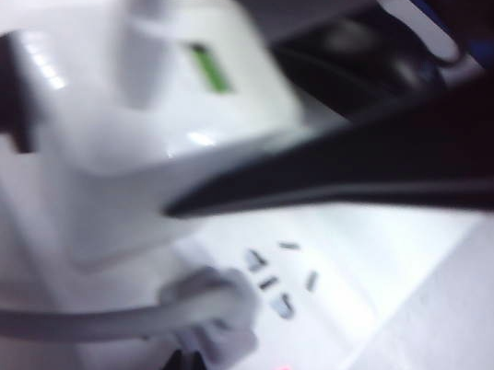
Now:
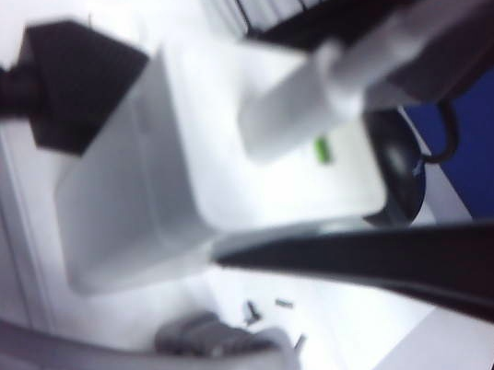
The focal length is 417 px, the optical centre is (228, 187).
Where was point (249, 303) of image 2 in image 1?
[252, 251]
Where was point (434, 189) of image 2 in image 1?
hidden
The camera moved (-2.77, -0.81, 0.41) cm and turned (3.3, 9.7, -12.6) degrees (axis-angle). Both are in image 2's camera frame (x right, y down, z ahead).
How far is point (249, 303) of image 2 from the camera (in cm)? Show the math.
Match in image 1: (252, 251)
Lens distortion: small
Corrected for the turn = (252, 251) rotated by (-3.3, -9.7, 12.6) degrees = (164, 272)
Disparity in x = 164 - 249 = -85 px
Pixels from centre = 164 - 228 = -64 px
Depth = (focal length * move right - pixels from centre * move ahead) / disparity = (417 * (-2.77) - (-64) * 0.41) / (-85) = (-1155.09 - (-26.24)) / (-85) = -1128.85 / (-85) = 13.3 cm
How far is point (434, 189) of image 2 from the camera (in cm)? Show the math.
Match in image 1: hidden, so can't triangulate
Depth ~ 41.5 cm
